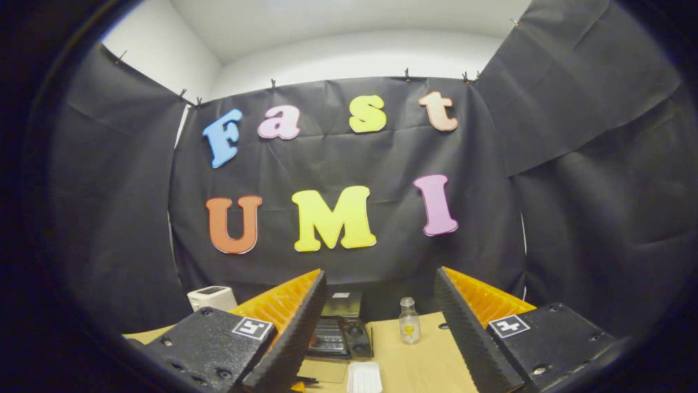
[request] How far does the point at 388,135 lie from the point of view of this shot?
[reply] ~40.5 in
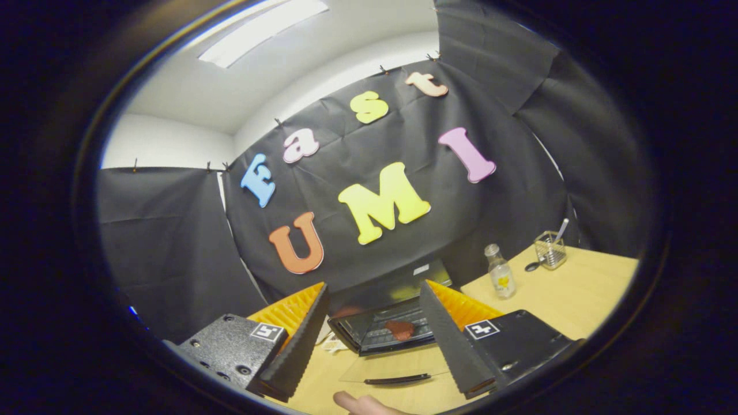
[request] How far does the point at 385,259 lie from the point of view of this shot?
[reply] ~31.0 in
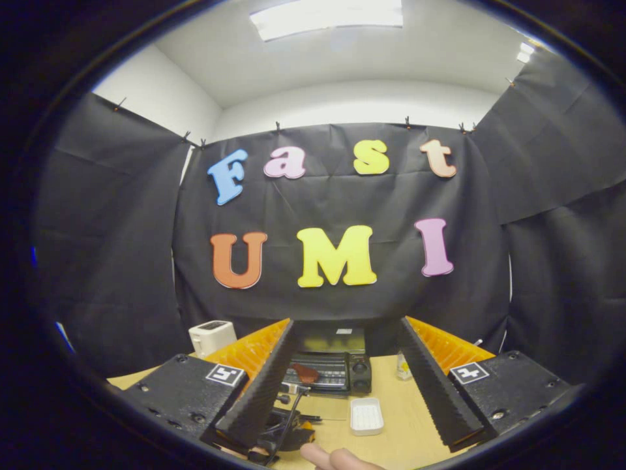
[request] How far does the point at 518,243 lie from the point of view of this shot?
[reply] ~25.4 in
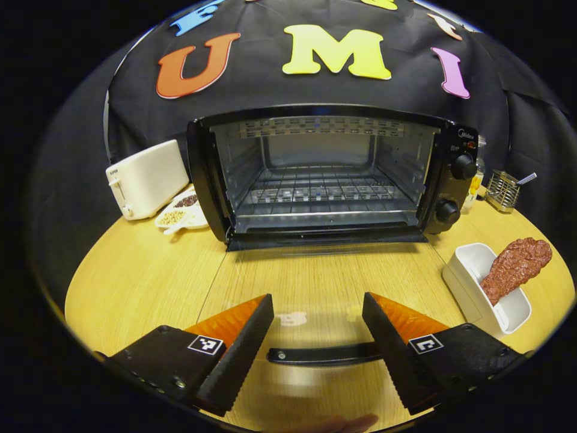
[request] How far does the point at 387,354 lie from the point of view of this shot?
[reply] ~2.6 in
